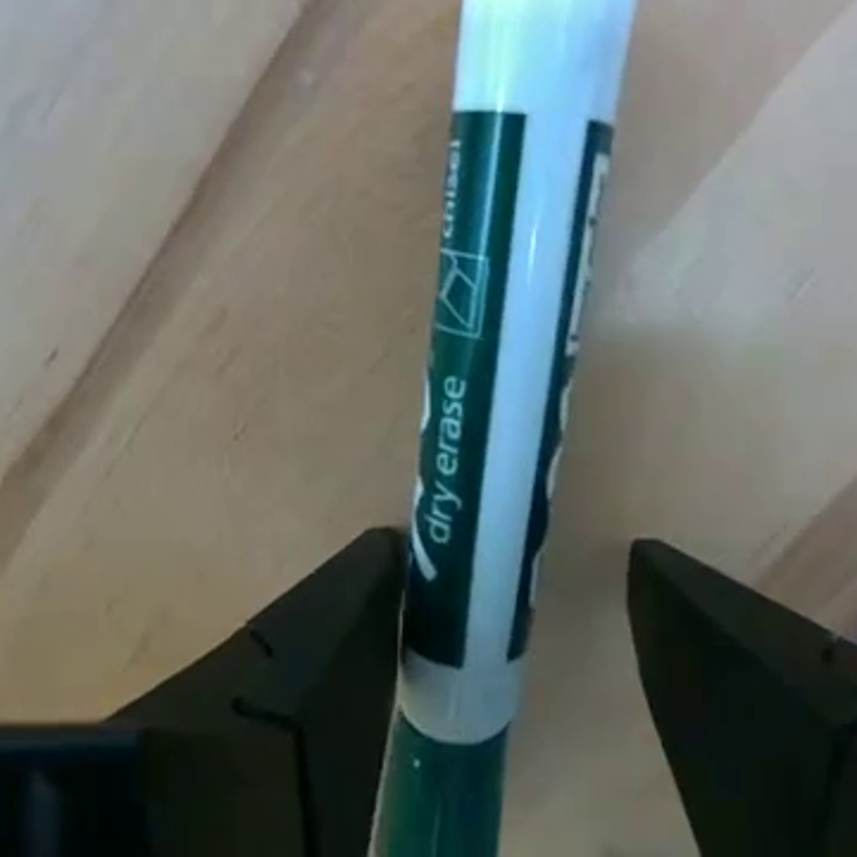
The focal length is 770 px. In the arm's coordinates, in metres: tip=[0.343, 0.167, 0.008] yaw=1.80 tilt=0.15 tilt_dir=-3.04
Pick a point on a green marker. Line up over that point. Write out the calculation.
Green marker: pixel (517, 408)
Going straight down, the gripper lands at: (518, 569)
Gap right in the picture: about -0.003 m
Gap up in the picture: about 0.026 m
Picture right, in the arm's axes = (cos(yaw), sin(yaw)) = (cos(1.80), sin(1.80)) = (-0.227, 0.974)
Picture up, in the arm's axes = (-sin(yaw), cos(yaw)) = (-0.974, -0.227)
Move = gap right * picture right + gap up * picture up = -0.003 * (-0.227, 0.974) + 0.026 * (-0.974, -0.227) = (-0.025, -0.009) m
Target = tip + move = (0.343, 0.167) + (-0.025, -0.009) = (0.318, 0.158) m
Distance to move = sqrt((-0.025)^2 + (-0.009)^2) = 0.027 m
Lined up before moving (within 0.02 m)? 0.027 >= 0.02, so no
